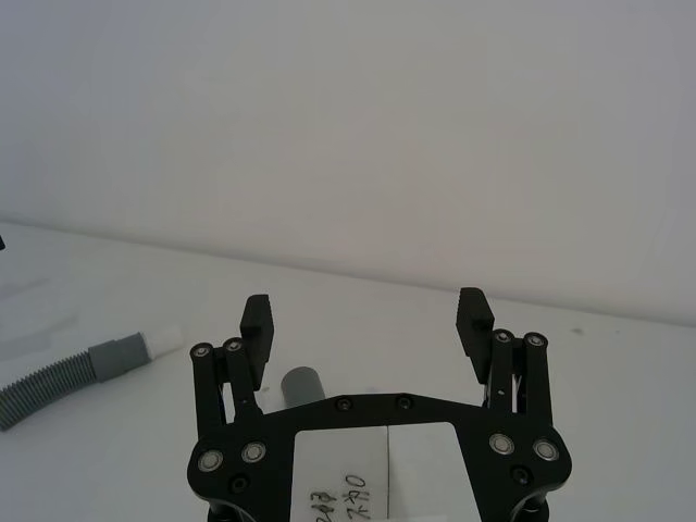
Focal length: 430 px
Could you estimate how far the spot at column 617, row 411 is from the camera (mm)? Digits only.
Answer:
319
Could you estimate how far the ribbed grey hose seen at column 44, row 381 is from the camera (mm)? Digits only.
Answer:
290
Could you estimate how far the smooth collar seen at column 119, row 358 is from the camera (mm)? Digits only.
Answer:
306
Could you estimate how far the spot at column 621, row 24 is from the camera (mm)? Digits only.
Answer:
307
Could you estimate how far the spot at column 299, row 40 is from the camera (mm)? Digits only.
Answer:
351
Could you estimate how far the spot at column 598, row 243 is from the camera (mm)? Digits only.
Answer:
391
